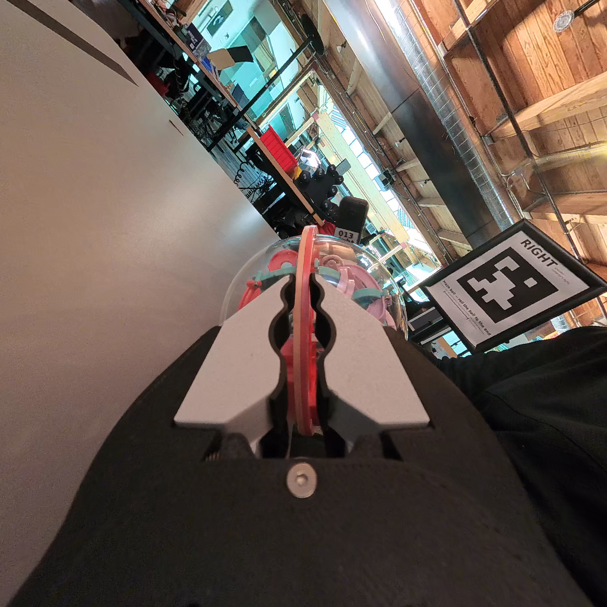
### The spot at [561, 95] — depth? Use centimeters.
259.8

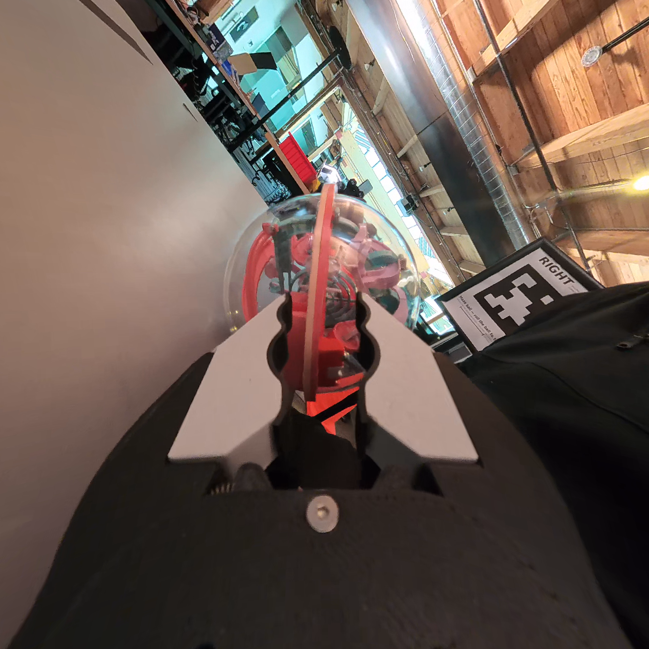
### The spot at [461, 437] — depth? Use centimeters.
6.6

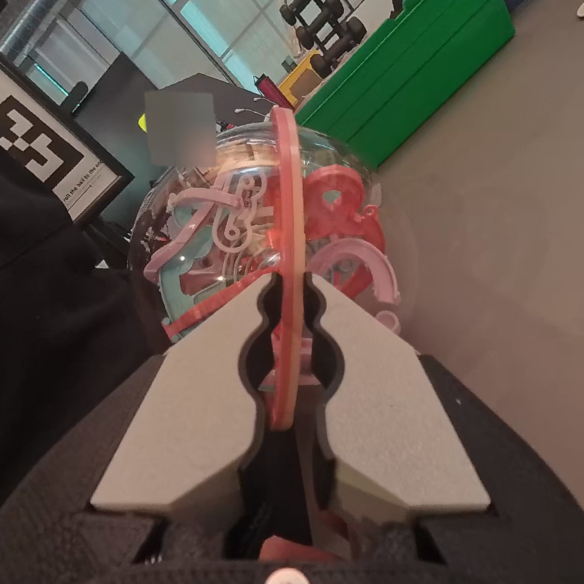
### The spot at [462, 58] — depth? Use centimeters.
48.5

